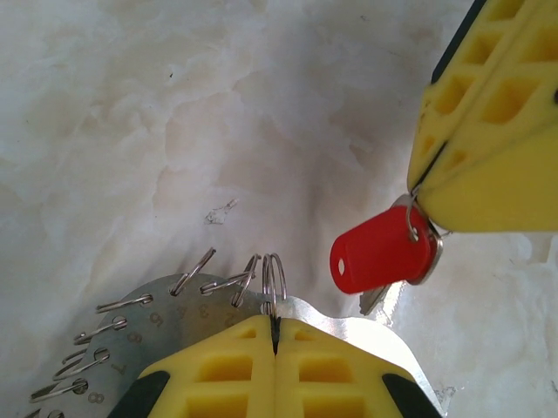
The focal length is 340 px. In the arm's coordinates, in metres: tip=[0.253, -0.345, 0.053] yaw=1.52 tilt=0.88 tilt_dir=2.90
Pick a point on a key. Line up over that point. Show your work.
Key: at (379, 256)
Where the gripper would land: (252, 342)
Error right in the image ≈ 0.032 m
Error up in the image ≈ 0.024 m
Image right, in the arm's axes = (cos(yaw), sin(yaw)) = (cos(1.52), sin(1.52)) = (0.051, 0.999)
Image up, in the arm's axes = (-sin(yaw), cos(yaw)) = (-0.999, 0.051)
Move = error right × image right + error up × image up = 0.032 × (0.051, 0.999) + 0.024 × (-0.999, 0.051) = (-0.022, 0.033) m
New position = tip + move = (0.253, -0.345) + (-0.022, 0.033) = (0.231, -0.312) m
Distance to move = √((-0.022)² + 0.033²) = 0.040 m
Lined up to begin with (within 0.02 m)? 0.040 ≥ 0.02, so no
